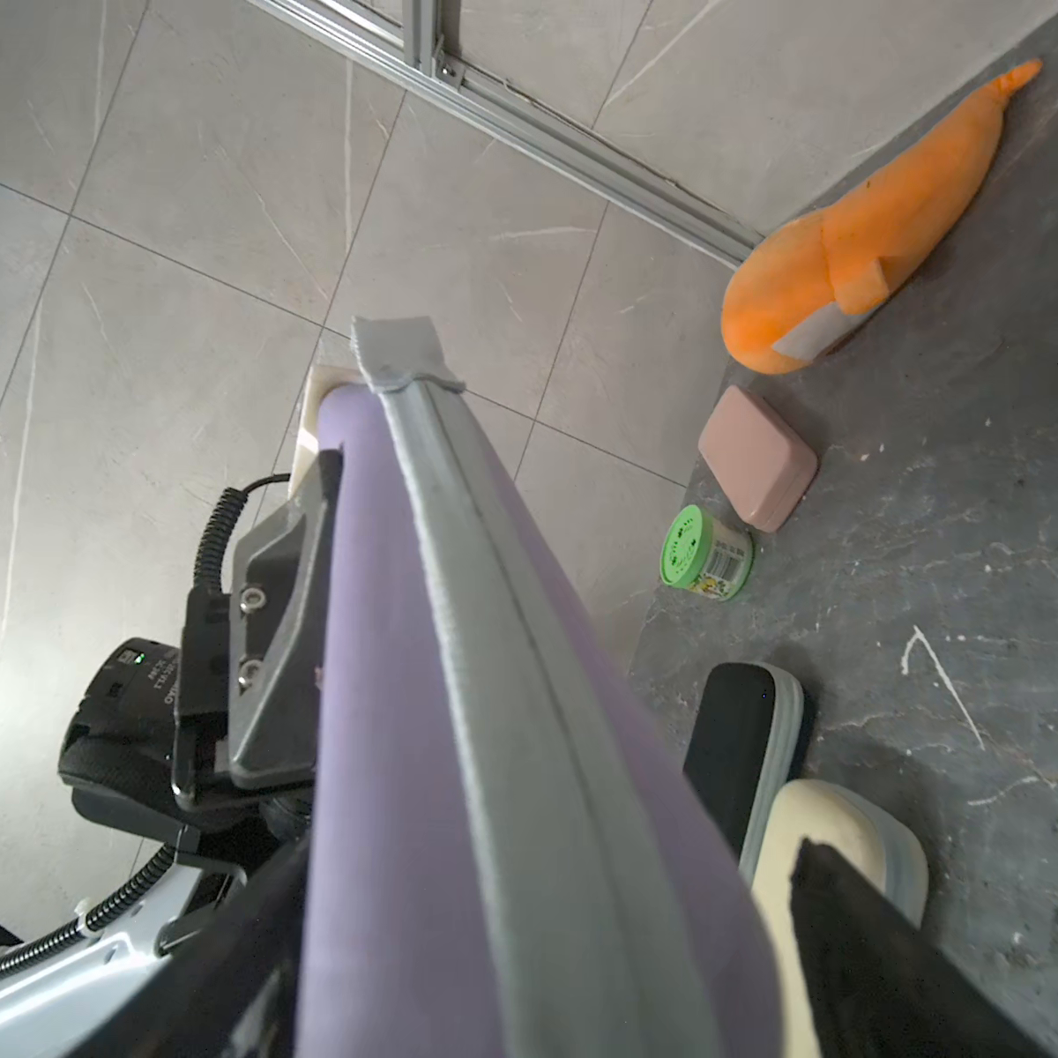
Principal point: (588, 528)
Q1. Please state where the orange plush whale is relative to the camera as three numbers (x, y, z) in cm, using axes x right, y down, z forward.
A1. (18.9, -16.9, 39.2)

